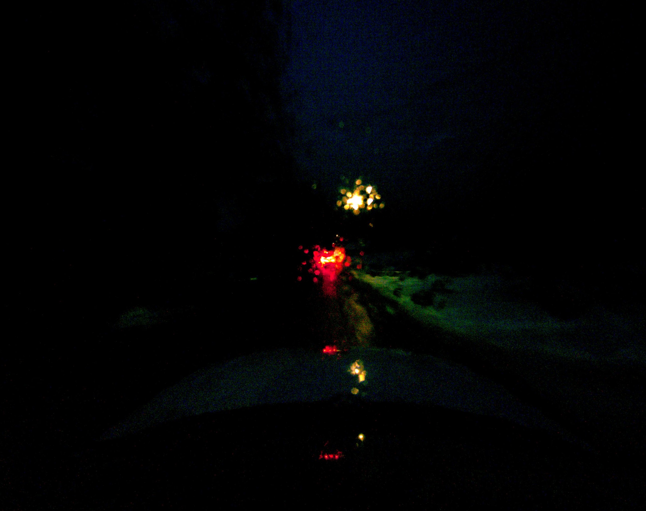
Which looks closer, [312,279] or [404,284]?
[404,284]

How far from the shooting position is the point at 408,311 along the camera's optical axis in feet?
20.1

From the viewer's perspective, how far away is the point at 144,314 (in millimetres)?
6567

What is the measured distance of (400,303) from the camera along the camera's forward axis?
722 cm

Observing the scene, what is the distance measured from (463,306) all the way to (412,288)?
363 centimetres

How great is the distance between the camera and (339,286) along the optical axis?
39.5 ft

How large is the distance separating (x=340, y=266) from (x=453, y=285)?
6257cm

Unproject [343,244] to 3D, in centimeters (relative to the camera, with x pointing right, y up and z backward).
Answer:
(462, 288, -7240)

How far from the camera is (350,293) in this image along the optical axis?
9.72 metres

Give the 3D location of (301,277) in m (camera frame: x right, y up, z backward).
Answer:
(-1.91, -1.69, -17.41)

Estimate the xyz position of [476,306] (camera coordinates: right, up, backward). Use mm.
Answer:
(3842, -1321, -6230)

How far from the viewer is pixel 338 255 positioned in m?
72.5

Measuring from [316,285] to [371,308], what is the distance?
569cm

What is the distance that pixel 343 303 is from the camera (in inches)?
306

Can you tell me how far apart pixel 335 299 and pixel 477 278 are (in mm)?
8093

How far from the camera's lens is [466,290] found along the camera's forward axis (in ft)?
29.2

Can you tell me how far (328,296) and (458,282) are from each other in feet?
21.0

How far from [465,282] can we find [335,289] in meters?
5.93

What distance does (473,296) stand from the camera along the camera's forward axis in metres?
7.68
